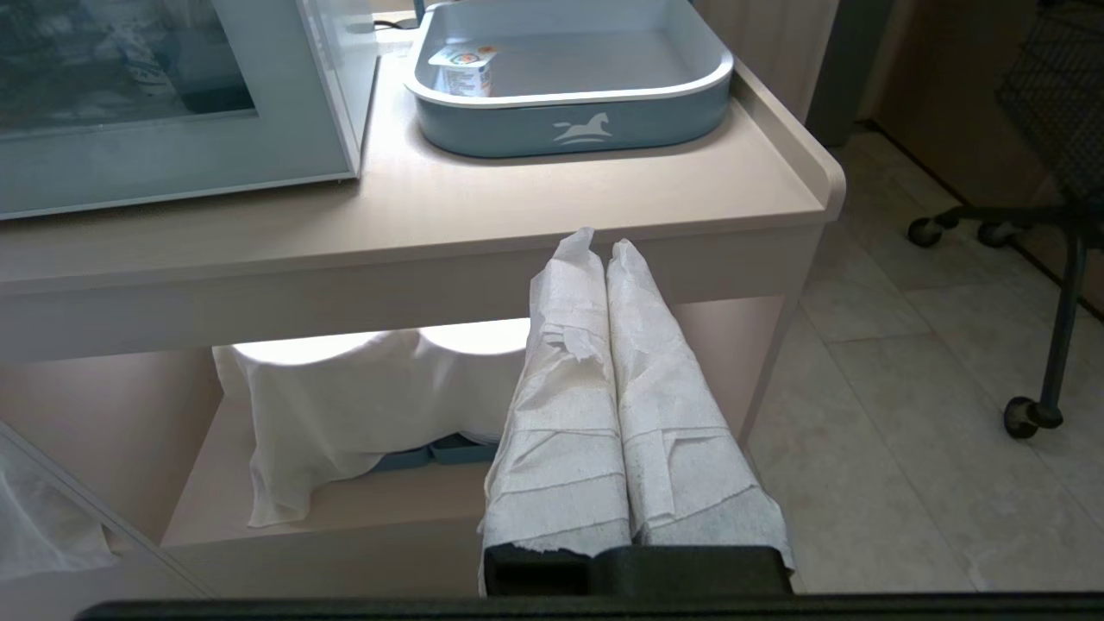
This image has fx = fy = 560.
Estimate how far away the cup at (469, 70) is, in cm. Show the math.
Physical size ≈ 5.6 cm
Endpoints: (436, 68), (490, 72)
Size in pixels = √((490 − 436)² + (72 − 68)²) = 54 px
Depth = focal length × physical size ÷ size in pixels = 560 × 5.6 ÷ 54 = 58.1 cm
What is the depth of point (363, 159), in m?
0.57
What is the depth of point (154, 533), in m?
0.80
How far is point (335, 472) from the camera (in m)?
0.84
